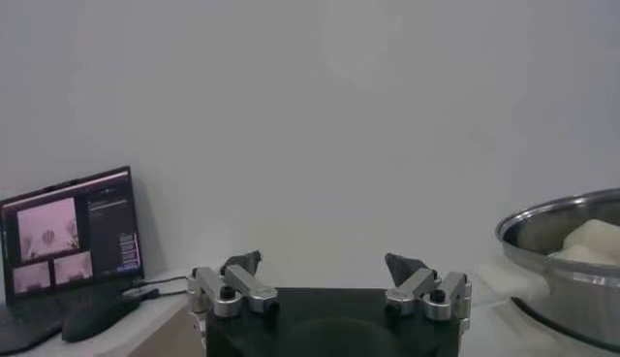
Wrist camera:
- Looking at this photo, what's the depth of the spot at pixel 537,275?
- The spot at pixel 537,275 sits about 314 mm away.
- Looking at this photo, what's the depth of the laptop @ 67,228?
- The laptop @ 67,228 sits about 711 mm away.
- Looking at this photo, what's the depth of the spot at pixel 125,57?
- The spot at pixel 125,57 sits about 716 mm away.
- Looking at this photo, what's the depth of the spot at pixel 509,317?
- The spot at pixel 509,317 sits about 364 mm away.
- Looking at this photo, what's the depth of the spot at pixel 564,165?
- The spot at pixel 564,165 sits about 589 mm away.
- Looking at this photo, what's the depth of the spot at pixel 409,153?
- The spot at pixel 409,153 sits about 641 mm away.
